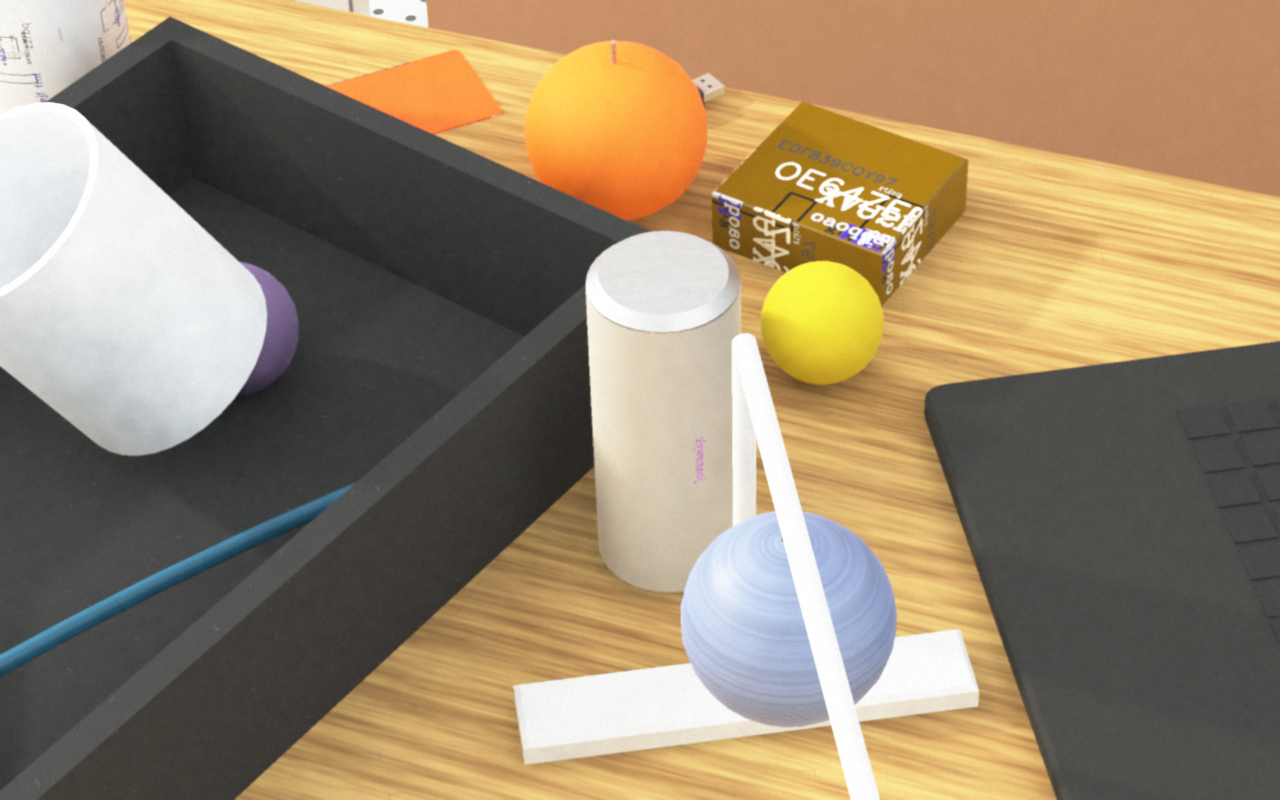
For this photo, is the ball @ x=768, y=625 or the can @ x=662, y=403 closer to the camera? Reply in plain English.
Closer: the ball
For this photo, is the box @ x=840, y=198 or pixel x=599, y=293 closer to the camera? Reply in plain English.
I'd say pixel x=599, y=293.
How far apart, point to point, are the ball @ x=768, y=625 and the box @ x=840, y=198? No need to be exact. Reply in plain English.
Around 0.36m.
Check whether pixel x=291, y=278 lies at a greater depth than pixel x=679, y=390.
yes
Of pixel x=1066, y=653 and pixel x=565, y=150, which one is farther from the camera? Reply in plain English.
I'd go with pixel x=565, y=150.
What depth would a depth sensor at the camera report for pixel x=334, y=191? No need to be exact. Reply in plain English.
I'd estimate 1.23m.
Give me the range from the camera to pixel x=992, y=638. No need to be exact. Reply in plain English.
I'd estimate 1.08m.
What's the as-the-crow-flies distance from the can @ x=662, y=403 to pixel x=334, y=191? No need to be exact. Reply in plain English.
Looks like 0.25m.
